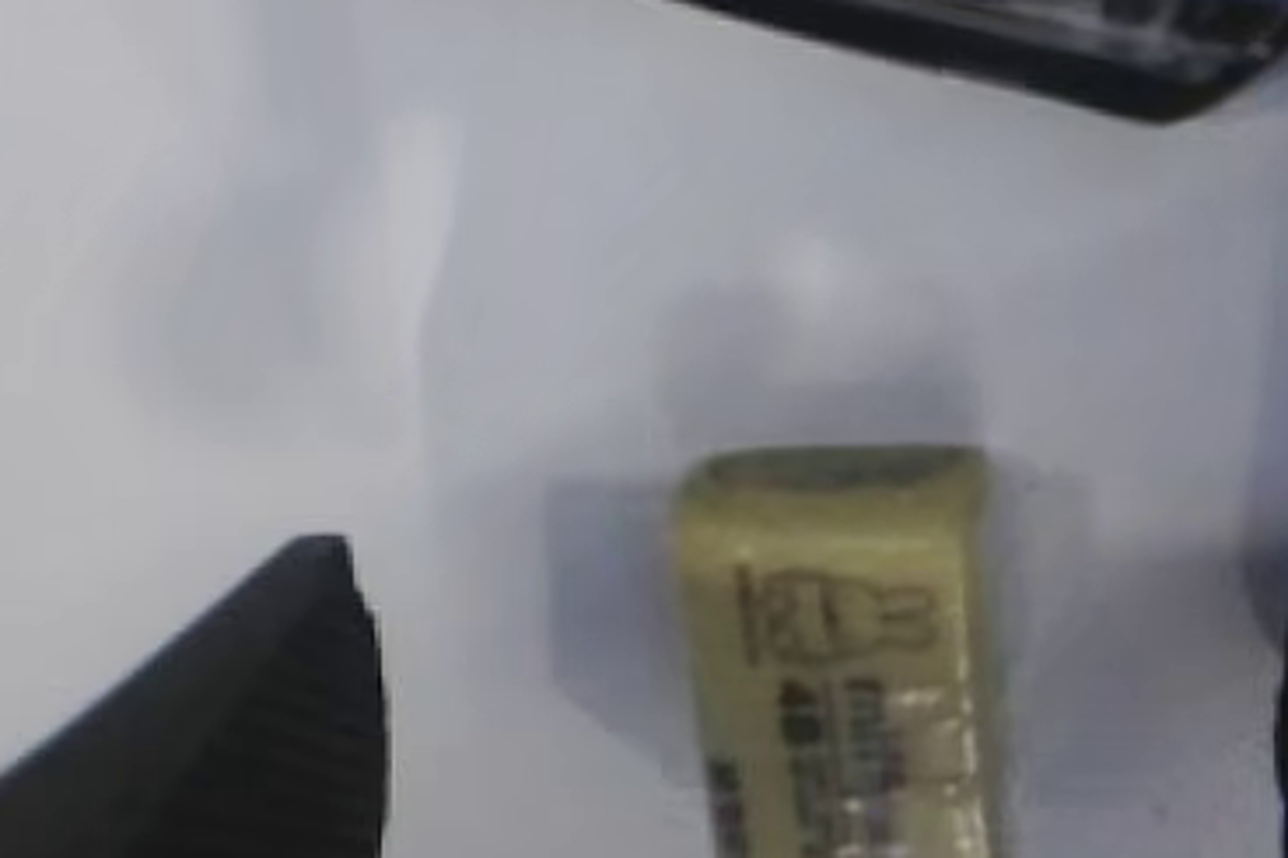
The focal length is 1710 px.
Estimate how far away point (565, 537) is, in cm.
13.4
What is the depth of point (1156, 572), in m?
0.126
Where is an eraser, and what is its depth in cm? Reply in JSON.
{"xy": [848, 667], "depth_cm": 11.9}
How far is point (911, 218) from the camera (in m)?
0.120
